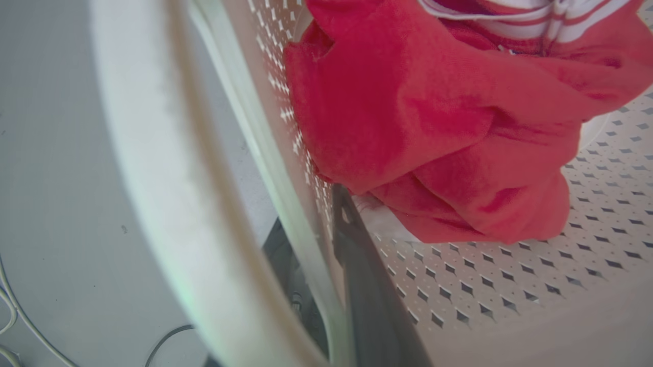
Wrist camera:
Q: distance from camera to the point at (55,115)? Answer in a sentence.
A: In this image, the depth of the point at (55,115) is roughly 39.5 centimetres.
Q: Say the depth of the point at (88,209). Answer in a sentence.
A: Looking through the camera, the point at (88,209) is about 42.3 centimetres away.
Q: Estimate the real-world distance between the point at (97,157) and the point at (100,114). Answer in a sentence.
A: The direct distance between the point at (97,157) and the point at (100,114) works out to 7.1 centimetres.
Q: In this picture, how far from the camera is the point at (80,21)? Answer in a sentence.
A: From where the picture was taken, the point at (80,21) is about 37.1 centimetres away.
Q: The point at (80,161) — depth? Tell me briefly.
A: The point at (80,161) is at a depth of 40.8 centimetres.
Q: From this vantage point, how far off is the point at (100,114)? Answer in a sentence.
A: The distance from the camera to the point at (100,114) is 39.7 centimetres.
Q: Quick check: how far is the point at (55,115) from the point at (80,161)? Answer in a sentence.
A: The real-world distance between the point at (55,115) and the point at (80,161) is approximately 8.5 centimetres.
